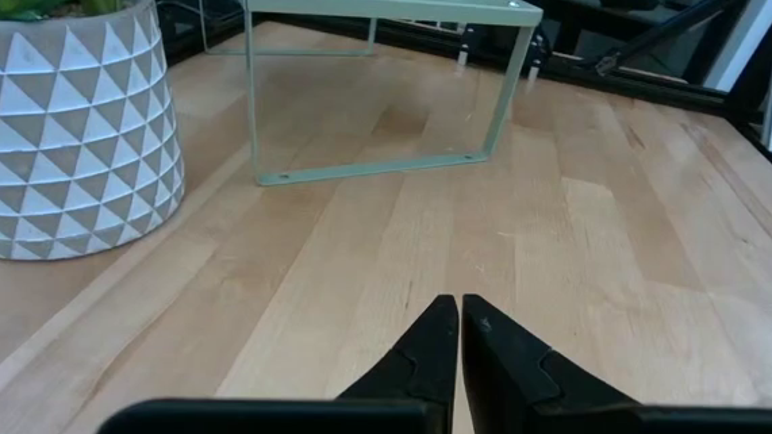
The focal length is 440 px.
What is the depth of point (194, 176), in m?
0.326
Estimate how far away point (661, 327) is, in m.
0.280
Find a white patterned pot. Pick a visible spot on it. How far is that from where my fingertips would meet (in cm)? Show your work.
Where the fingertips would meet: pixel (455, 314), depth ≈ 11.0 cm
White patterned pot: pixel (72, 138), depth ≈ 20.9 cm
Forward = object depth - fingertip depth = 20.9 - 11.0 = 9.9 cm
Right of the fingertips ≈ -17.6 cm
Down from the fingertips ≈ -6.7 cm
Straight-line distance = sqrt(forward^2 + right^2 + down^2) = sqrt(9.9^2 + (-17.6)^2 + (-6.7)^2) = 21.3 cm
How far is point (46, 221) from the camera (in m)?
0.224
